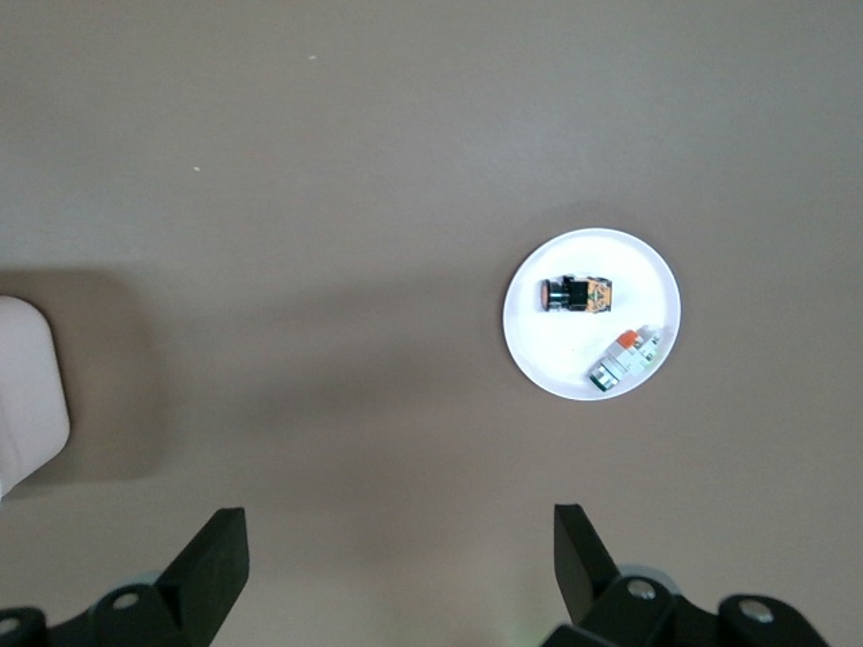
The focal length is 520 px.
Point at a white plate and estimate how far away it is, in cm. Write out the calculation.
Pixel: (556, 347)
Opposite edges: (503, 314), (680, 314)
Size in the image = 680 - 503 = 177 px
Actual size: about 18.7 cm
Distance from the camera = focal length * actual size / size in the image = 520 * 18.7 / 177 = 54.9 cm
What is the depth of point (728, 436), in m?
0.59
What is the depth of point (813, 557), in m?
0.62
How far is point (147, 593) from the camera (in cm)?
10.6
